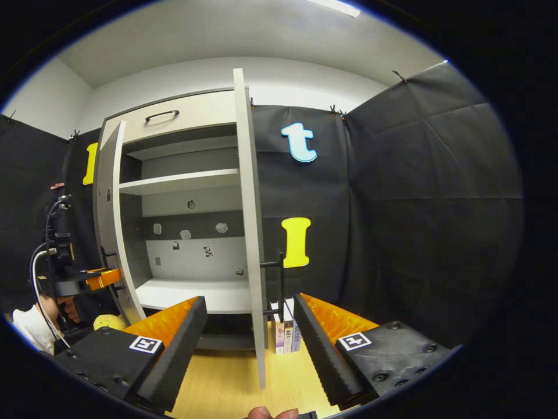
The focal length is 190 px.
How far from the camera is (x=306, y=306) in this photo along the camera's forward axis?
0.119 metres

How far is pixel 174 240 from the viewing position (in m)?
0.728

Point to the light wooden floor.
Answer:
(223,384)

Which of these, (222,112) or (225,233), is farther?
(225,233)

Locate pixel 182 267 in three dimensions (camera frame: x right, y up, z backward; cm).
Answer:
(-43.5, -30.9, -73.7)

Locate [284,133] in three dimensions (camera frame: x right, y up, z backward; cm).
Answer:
(4.7, 50.7, -102.3)

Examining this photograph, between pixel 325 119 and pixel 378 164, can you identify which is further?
pixel 325 119

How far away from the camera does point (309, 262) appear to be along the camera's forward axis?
1.085 metres

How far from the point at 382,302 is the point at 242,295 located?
758mm

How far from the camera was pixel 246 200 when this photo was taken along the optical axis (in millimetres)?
224

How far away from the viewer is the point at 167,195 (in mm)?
716

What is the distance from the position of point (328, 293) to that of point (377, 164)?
957mm

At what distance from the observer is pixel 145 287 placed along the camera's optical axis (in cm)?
57.3

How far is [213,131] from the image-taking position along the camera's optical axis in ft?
1.664

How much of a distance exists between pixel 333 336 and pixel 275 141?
1.066m

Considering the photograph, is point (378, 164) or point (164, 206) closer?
point (164, 206)

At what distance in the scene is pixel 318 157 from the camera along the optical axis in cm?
108.0

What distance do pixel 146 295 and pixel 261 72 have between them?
1.740 meters
